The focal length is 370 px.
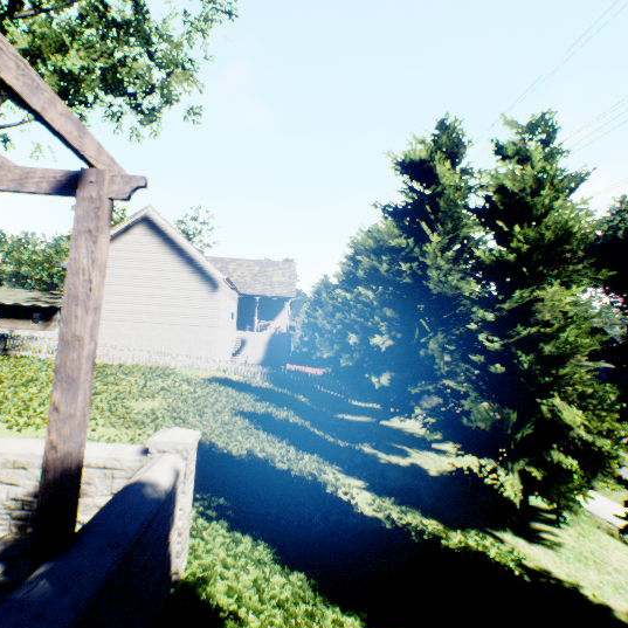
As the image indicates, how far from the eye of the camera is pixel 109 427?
8968mm

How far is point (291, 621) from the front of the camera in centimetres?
392

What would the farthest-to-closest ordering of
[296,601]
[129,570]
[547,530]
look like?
[547,530] > [296,601] > [129,570]

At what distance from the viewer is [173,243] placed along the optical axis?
24550 mm

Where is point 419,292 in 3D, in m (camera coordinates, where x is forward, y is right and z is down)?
(13.67, 3.74, -0.78)

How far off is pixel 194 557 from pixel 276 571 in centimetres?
103

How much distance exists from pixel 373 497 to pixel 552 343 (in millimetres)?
4929

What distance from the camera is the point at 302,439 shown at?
38.2 feet

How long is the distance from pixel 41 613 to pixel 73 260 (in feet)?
5.70

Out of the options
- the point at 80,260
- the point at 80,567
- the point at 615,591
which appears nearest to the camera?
the point at 80,567

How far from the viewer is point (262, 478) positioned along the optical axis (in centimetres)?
781

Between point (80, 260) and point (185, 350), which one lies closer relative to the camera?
point (80, 260)

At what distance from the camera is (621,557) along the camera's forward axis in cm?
735

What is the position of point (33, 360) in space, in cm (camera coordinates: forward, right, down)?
(1916, -1495, 247)

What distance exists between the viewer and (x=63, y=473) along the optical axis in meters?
2.10

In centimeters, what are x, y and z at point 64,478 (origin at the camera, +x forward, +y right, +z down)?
(210, -143, 94)

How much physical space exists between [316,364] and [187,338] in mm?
26940

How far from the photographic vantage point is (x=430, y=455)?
13.0 meters

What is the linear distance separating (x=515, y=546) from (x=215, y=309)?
20.6 metres

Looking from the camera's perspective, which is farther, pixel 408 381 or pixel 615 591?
pixel 408 381

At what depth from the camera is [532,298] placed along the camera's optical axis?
27.2ft

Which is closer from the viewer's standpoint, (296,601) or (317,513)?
(296,601)

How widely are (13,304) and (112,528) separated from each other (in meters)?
55.9
